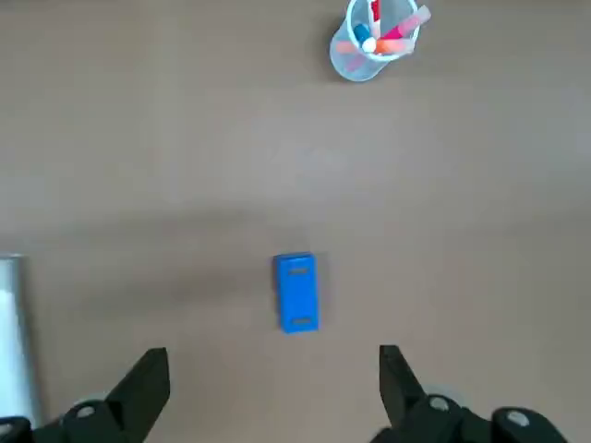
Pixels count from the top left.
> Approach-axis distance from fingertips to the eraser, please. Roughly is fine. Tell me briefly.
Approximately 34 cm.
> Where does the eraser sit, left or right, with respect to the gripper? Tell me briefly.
Right, no doubt.
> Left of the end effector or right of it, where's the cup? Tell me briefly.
My answer: right.
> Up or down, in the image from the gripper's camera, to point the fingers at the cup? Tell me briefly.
In the picture, up.
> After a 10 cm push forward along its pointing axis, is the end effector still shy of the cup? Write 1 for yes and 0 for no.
1
